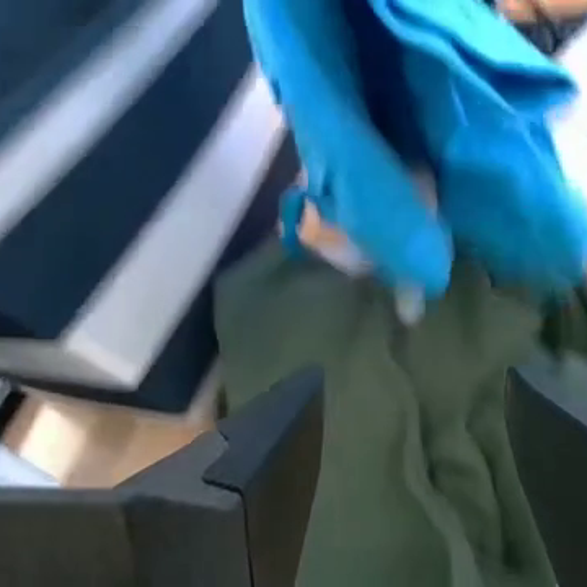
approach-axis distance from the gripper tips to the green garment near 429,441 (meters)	0.115
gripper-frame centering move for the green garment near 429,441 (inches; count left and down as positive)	[-1.0, 3.7]
